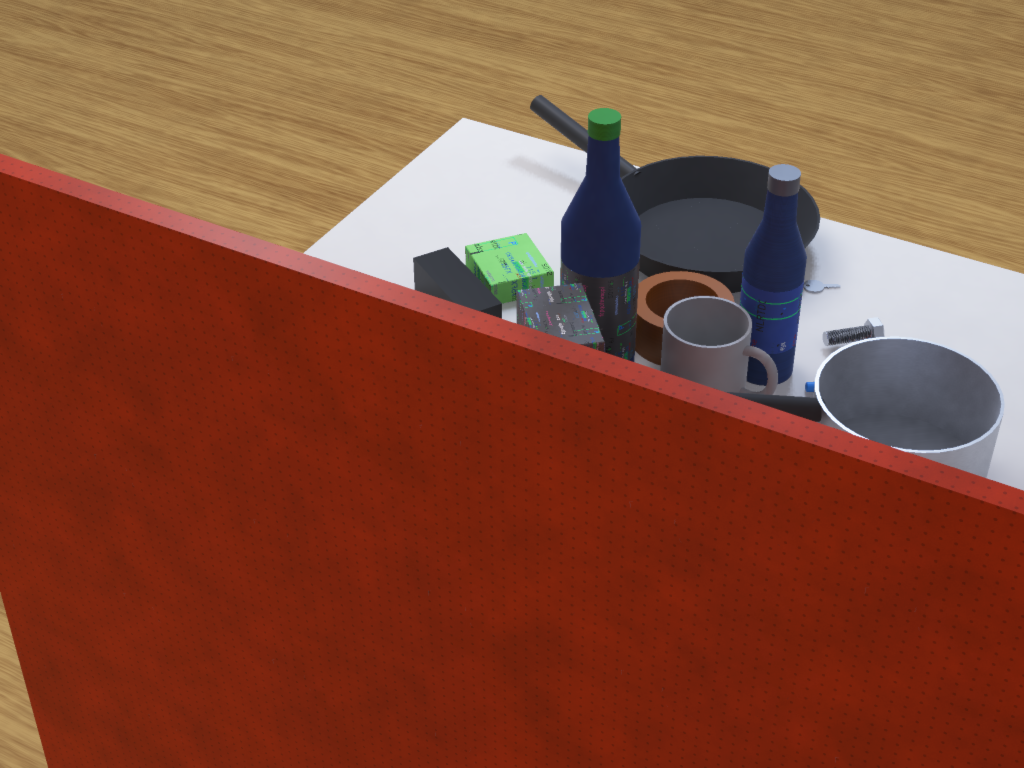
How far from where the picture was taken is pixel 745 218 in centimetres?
193.3

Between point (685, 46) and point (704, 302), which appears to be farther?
point (685, 46)

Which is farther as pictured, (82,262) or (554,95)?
(554,95)

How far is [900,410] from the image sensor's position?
1648 millimetres

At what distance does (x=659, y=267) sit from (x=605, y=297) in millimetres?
220

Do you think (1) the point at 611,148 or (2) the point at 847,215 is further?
(2) the point at 847,215

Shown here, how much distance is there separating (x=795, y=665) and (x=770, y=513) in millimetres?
127

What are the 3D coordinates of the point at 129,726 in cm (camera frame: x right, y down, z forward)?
(-37.1, 33.2, 163.2)

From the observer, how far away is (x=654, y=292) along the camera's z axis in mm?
1757

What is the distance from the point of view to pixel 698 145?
3.552 metres

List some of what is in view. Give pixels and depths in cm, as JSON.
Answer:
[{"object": "bolt", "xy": [855, 333], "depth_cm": 173.6}, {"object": "mug", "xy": [712, 330], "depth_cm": 168.4}]

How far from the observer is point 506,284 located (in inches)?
70.68

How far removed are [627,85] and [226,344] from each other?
2652mm

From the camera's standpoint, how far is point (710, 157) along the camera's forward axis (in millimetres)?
1961

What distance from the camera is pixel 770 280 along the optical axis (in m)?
1.617

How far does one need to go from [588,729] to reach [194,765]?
1.670 ft

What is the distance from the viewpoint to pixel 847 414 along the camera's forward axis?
1.643 m

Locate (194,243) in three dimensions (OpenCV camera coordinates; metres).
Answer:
(-0.223, -0.099, 1.184)
